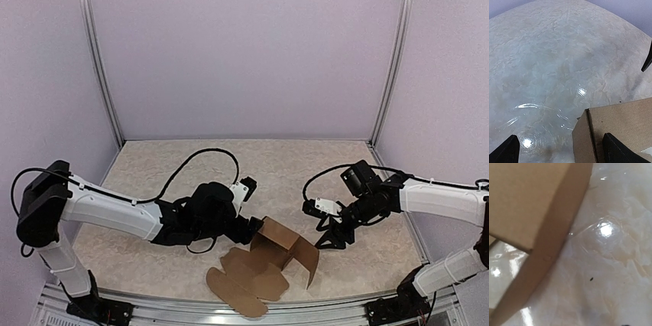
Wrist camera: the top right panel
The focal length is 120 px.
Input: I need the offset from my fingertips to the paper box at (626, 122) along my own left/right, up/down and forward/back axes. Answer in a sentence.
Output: The arm brings its fingertips to the paper box at (626, 122) by translating the gripper 2.7 in to the right, 0.1 in up and 0.5 in forward.
